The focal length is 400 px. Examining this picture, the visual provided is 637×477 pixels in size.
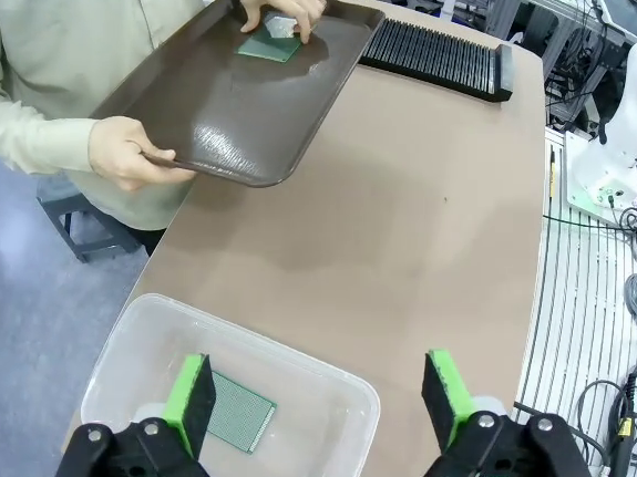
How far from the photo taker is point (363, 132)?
71.4 centimetres

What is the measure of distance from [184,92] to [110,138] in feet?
0.527

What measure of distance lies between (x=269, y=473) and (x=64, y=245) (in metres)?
1.559

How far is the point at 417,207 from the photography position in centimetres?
64.6

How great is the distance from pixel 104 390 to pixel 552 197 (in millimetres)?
960

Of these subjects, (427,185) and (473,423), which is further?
(427,185)

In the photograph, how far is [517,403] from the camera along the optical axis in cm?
59.5

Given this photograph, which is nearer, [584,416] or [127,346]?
[127,346]

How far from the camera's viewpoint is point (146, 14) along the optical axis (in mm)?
466

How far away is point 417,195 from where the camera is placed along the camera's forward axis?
0.657 meters

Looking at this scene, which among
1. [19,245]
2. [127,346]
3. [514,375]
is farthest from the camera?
[19,245]

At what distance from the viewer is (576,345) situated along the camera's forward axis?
0.678 meters

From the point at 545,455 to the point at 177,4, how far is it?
0.657m

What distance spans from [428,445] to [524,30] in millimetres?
2333

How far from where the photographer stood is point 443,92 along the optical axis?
77.5 centimetres

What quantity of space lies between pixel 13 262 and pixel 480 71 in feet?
6.552

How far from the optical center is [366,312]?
56.5 cm

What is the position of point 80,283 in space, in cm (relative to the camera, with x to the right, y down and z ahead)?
(-100.6, 19.2, 147.8)

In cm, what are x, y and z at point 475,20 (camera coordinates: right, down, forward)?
(108.0, -149.7, 231.7)

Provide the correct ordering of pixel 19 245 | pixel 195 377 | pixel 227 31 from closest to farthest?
pixel 195 377 < pixel 227 31 < pixel 19 245

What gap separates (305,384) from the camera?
1.688 ft

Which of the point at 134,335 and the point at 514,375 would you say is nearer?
the point at 134,335

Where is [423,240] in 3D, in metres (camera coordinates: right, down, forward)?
(0.167, 0.004, 0.620)
